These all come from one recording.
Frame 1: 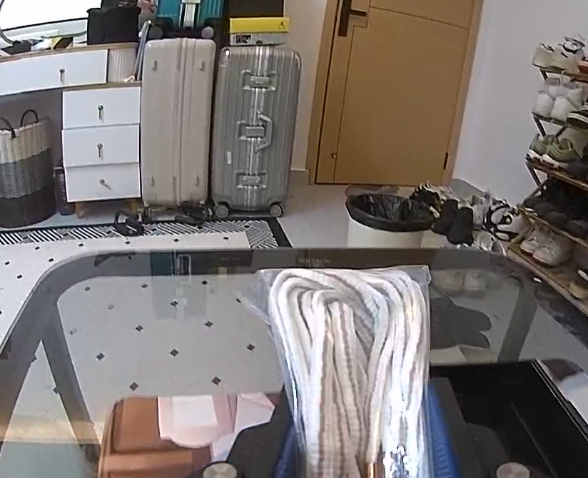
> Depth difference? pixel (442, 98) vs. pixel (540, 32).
about 0.62 m
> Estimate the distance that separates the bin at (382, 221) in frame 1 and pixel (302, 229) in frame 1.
about 0.71 m
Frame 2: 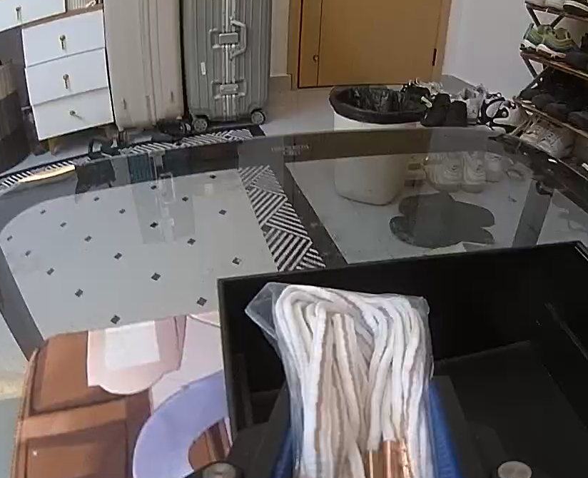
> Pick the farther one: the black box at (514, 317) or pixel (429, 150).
pixel (429, 150)
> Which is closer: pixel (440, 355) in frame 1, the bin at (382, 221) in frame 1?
pixel (440, 355) in frame 1
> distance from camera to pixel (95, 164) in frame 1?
about 1.71 m
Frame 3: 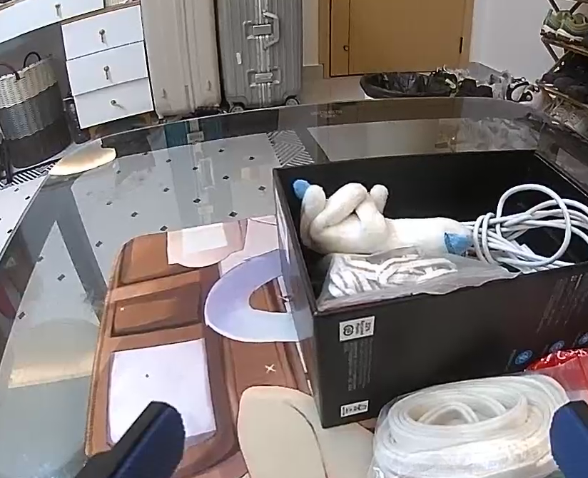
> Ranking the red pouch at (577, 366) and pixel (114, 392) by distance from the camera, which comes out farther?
pixel (114, 392)
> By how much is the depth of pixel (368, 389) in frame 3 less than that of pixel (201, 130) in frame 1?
1.58 m
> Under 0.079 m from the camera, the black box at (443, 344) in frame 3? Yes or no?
no
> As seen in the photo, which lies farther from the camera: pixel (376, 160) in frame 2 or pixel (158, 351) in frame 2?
pixel (376, 160) in frame 2
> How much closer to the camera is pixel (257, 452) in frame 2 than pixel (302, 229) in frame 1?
1.78 m
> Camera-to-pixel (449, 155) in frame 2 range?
about 0.49 m
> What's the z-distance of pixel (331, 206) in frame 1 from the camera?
about 2.17 m
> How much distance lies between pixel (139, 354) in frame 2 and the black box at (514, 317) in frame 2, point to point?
about 0.20 m
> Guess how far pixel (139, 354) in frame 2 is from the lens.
about 0.23 m
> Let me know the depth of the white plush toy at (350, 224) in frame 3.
about 0.22 m
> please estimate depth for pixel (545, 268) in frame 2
about 0.19 m
